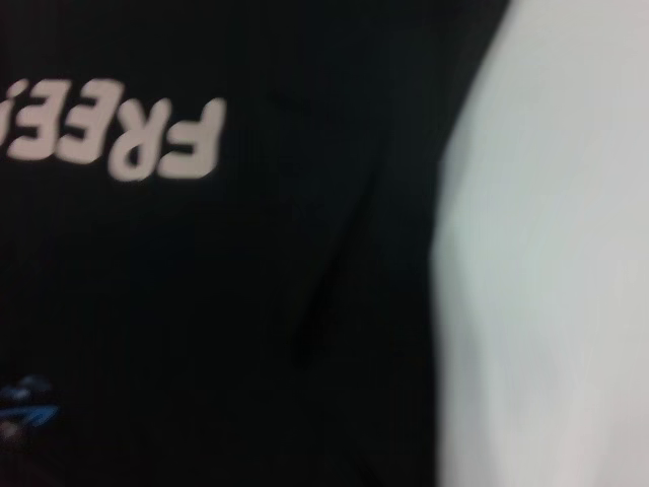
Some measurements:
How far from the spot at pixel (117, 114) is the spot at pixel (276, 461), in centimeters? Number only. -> 22.5
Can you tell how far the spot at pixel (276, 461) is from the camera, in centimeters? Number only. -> 27.6
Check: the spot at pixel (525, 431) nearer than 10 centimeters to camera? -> No
